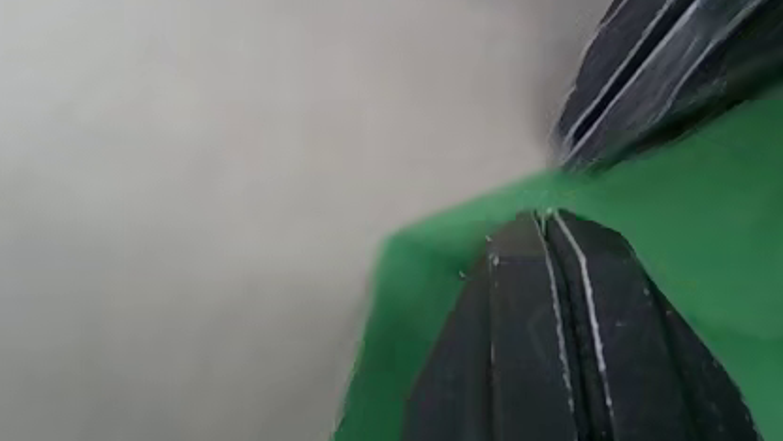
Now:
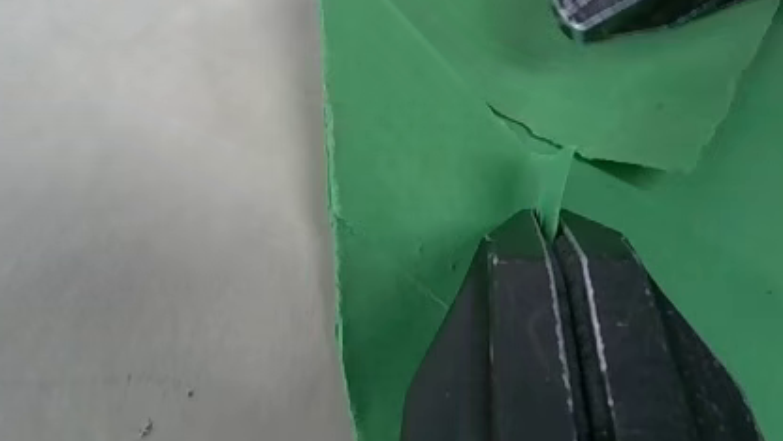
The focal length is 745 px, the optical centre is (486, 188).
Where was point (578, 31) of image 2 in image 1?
moved
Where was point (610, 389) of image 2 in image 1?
on the gripper
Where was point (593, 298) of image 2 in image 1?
on the gripper
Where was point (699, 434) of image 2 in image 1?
on the gripper
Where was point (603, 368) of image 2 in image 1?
on the gripper
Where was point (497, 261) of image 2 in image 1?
on the gripper
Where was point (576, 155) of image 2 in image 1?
hidden
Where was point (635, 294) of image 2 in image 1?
on the gripper
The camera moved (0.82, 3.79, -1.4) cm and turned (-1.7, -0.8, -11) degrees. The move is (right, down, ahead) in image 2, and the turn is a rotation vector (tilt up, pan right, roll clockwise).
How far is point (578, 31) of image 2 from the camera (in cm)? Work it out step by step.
In image 1: it moved, so can't triangulate
Depth ≈ 10.0 cm
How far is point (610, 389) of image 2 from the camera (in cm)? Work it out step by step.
In image 1: it moves with the camera, so can't triangulate
Depth ≈ 6.2 cm
